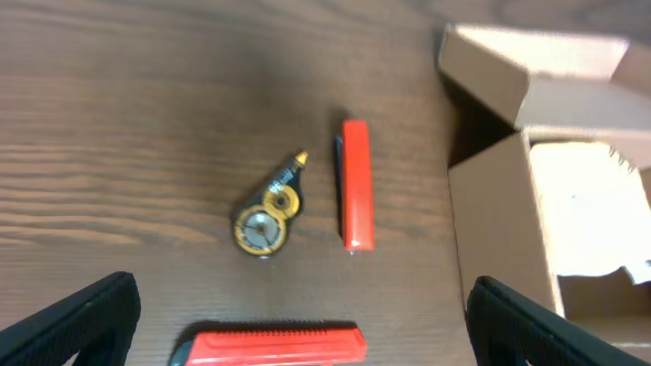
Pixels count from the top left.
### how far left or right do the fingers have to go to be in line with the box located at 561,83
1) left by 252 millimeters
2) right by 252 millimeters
2

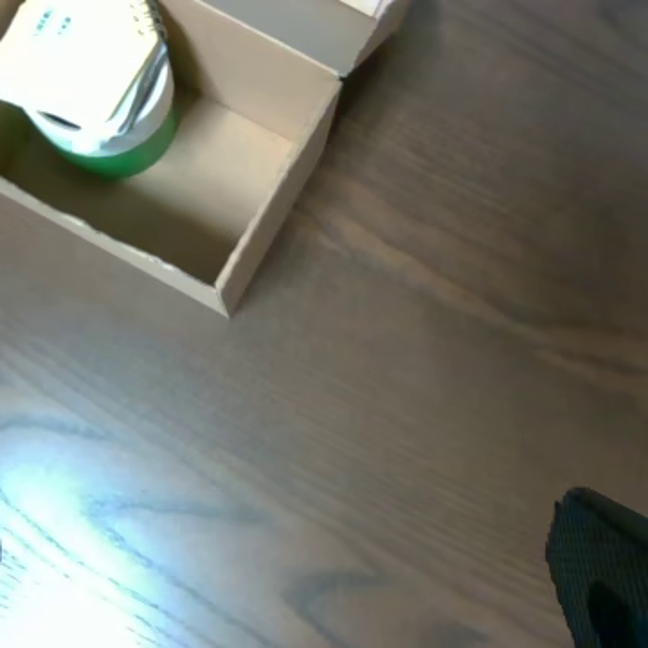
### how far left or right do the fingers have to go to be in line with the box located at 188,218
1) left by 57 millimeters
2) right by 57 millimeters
1

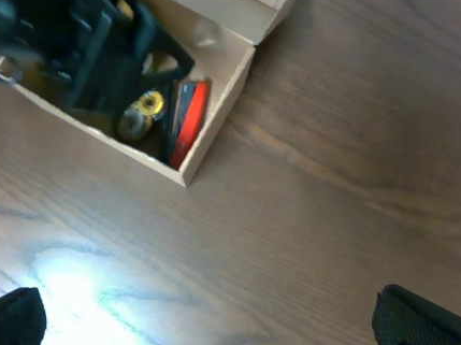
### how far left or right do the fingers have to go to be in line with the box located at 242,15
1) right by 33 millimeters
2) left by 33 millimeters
1

